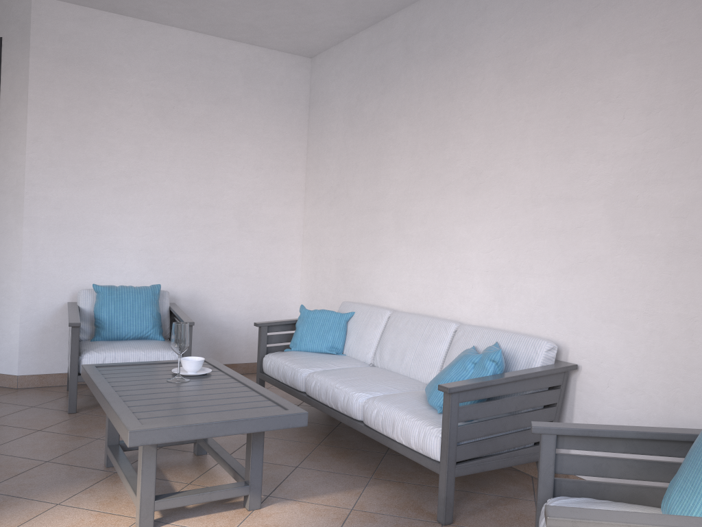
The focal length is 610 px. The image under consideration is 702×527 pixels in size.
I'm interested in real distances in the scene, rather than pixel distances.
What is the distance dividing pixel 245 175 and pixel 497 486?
11.2 ft

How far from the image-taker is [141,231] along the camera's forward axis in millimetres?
4917

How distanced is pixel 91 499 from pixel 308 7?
349cm

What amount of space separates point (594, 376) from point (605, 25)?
1.69m

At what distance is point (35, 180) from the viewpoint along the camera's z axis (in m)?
4.51

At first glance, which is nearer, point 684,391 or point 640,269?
point 684,391

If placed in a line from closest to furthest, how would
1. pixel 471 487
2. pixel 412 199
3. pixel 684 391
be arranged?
1. pixel 684 391
2. pixel 471 487
3. pixel 412 199

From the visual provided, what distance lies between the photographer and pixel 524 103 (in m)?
3.35

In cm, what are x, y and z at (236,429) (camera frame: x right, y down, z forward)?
(-44, 64, 235)

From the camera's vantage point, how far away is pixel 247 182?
5353 mm

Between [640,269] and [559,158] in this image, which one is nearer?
[640,269]

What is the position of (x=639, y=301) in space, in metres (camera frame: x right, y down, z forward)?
(1.29, 0.17, 2.72)

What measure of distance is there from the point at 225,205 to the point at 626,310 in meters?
3.49

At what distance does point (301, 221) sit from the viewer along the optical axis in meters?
5.64

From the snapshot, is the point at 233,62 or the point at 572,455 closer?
the point at 572,455

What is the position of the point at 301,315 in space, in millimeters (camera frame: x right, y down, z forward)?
(-363, 378, 4438)

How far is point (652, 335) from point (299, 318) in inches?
97.1

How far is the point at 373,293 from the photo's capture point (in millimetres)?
4596

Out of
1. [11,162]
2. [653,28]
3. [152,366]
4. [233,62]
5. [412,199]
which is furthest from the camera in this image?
[233,62]

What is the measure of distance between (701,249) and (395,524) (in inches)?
67.2

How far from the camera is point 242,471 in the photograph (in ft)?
9.15

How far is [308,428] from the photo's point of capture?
3.88m

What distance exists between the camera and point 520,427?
2.79 meters
